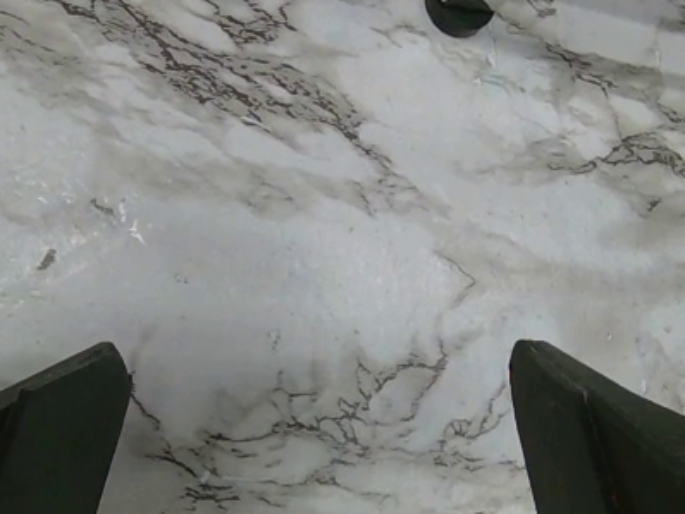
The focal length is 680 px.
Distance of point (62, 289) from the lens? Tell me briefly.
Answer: The estimated depth of point (62, 289) from the camera is 17.7 centimeters.
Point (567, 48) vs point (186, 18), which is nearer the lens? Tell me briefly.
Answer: Of point (567, 48) and point (186, 18), the lower depth value goes to point (186, 18).
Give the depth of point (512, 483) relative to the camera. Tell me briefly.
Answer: Measured from the camera, point (512, 483) is 21.8 centimeters away.
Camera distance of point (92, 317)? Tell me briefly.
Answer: In camera coordinates, point (92, 317) has a depth of 17.9 centimeters.
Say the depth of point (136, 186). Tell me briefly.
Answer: From where the picture was taken, point (136, 186) is about 18.6 centimeters away.
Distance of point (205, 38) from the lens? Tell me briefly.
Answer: The estimated depth of point (205, 38) from the camera is 19.6 centimeters.
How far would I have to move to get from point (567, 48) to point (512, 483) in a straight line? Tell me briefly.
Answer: Point (567, 48) and point (512, 483) are 15.3 centimeters apart.
